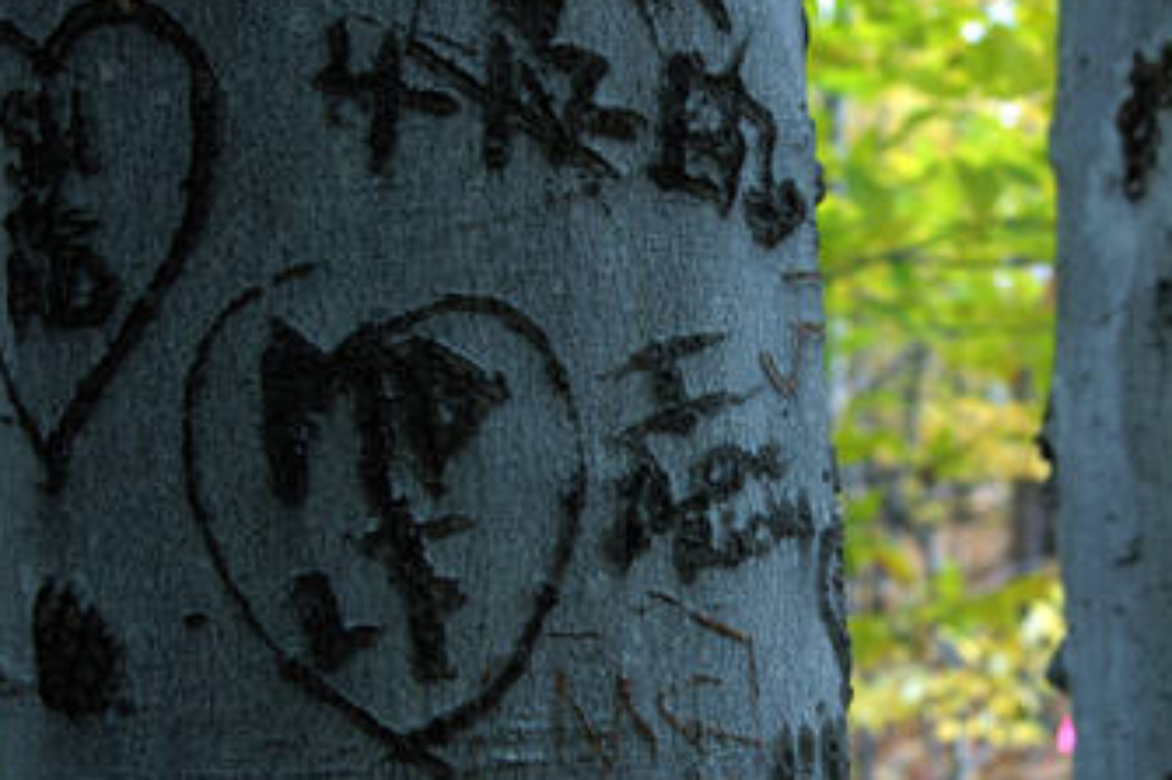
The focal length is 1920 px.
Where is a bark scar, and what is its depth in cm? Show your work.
Position in the image: (1145, 117)
Endpoints: (1131, 201), (1163, 43)
Apparent size = sqrt((1163 - 1131)^2 + (201 - 43)^2) = 161 px
Actual size: about 12.2 cm
Depth = focal length * actual size / apparent size = 1920 * 12.2 / 161 = 145.5 cm
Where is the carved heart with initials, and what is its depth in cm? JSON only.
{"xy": [82, 201], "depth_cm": 66.8}
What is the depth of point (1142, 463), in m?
1.459
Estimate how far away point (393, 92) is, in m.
0.663
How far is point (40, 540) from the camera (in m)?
0.679
